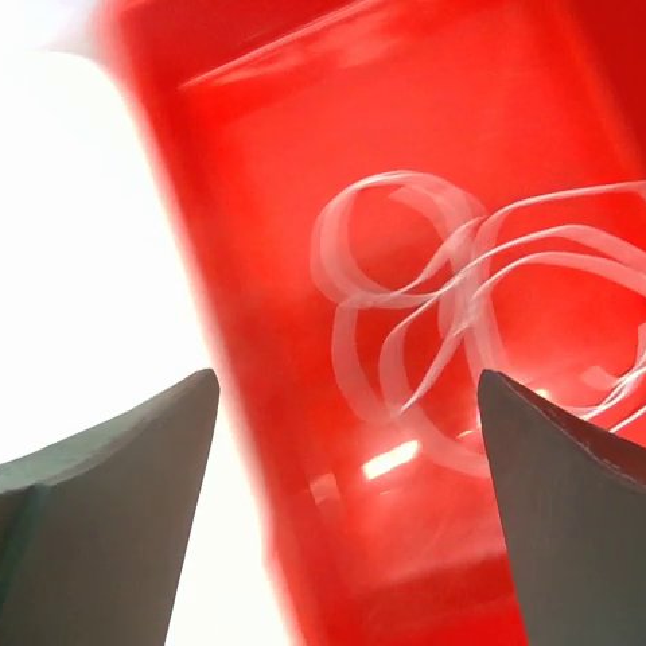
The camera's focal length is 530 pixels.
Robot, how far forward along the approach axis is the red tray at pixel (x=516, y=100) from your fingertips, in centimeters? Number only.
25.1
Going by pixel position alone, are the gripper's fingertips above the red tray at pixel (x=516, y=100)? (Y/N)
N
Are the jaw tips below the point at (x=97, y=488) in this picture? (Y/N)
N
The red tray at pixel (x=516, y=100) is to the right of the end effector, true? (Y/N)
Y
